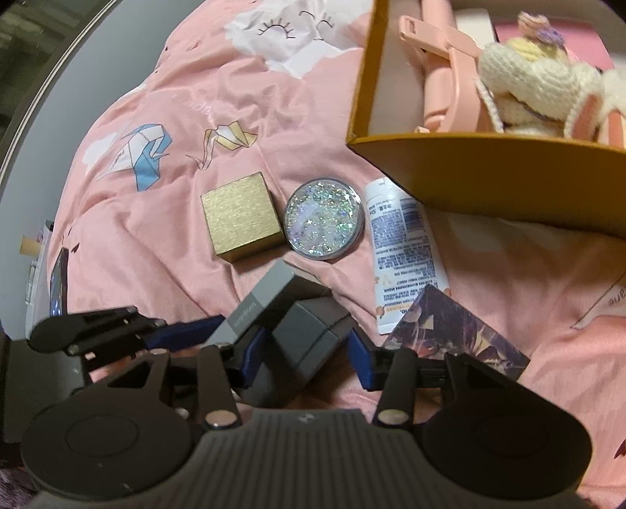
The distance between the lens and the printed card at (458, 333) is 15.8 centimeters.
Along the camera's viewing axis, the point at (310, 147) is 25.1 centimeters out.
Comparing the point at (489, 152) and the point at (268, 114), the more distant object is the point at (268, 114).
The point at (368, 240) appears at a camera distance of 23.1 centimeters.
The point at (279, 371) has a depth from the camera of 16.0 centimeters.
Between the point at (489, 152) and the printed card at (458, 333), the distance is 10.8 centimeters.
